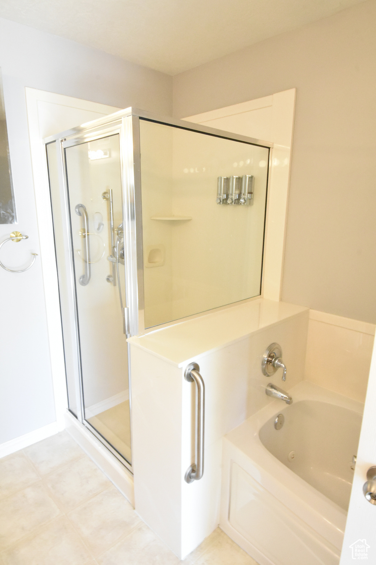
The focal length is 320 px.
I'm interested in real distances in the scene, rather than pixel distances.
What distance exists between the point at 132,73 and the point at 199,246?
1.24 meters

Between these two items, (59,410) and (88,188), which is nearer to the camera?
(88,188)

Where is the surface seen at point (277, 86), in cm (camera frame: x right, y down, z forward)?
(50, -109, 177)

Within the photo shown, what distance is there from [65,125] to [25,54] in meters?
0.36

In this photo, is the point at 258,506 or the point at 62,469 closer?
the point at 258,506

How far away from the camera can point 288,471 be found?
1.27 meters

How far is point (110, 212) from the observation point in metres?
1.57

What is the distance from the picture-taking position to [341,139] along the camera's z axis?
1.58 meters

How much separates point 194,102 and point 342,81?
105 cm

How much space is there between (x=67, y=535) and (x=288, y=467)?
3.74ft

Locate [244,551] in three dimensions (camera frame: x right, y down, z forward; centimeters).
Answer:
(25, 119, 141)

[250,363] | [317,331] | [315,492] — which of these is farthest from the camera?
[317,331]

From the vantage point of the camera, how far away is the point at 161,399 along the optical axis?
1294mm

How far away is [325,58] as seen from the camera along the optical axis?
156 centimetres

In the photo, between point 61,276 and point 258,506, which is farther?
point 61,276

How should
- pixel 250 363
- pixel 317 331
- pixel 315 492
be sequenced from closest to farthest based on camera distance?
1. pixel 315 492
2. pixel 250 363
3. pixel 317 331

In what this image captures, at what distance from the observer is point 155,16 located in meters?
1.56

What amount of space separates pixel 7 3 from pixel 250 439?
226cm

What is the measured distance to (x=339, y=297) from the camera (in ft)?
5.58

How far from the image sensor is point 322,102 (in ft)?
5.29

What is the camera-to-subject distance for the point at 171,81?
93.4 inches

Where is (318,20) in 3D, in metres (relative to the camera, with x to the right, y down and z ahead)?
(0.64, -1.28, 1.55)

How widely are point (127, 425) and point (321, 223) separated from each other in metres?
1.49
